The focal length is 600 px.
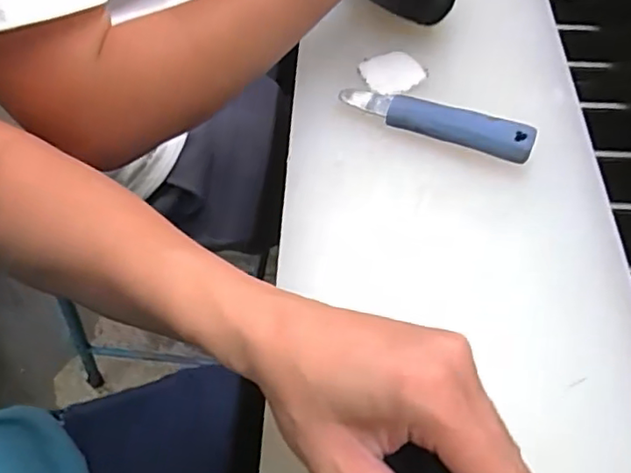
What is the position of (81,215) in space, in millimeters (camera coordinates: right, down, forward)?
(-133, -12, 340)

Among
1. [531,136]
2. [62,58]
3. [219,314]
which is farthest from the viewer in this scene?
[531,136]

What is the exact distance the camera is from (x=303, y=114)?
0.49 m

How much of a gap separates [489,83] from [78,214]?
0.42 metres

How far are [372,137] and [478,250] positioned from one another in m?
0.12

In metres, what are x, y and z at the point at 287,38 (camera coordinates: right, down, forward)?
(-0.021, -0.148, 0.444)

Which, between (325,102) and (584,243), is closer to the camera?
(584,243)

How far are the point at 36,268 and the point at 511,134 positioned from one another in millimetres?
343

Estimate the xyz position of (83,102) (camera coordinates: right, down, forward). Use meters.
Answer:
(-0.161, -0.093, 0.414)

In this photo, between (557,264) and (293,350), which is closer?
(293,350)

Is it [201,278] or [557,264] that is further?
[557,264]

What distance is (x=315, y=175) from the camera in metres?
0.47

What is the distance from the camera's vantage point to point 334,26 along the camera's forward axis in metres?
0.55

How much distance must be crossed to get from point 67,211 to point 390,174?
0.24 meters

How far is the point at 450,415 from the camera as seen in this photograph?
232 millimetres

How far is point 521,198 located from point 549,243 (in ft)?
0.13

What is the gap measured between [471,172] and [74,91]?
295 millimetres

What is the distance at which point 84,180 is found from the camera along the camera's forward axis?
1.197ft

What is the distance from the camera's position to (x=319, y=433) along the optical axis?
25.5 centimetres

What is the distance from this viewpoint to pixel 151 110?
433 mm

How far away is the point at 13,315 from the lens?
47.12 inches

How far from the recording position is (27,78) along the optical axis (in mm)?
401

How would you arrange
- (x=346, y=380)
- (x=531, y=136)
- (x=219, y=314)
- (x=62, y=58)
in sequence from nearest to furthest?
(x=346, y=380)
(x=219, y=314)
(x=62, y=58)
(x=531, y=136)
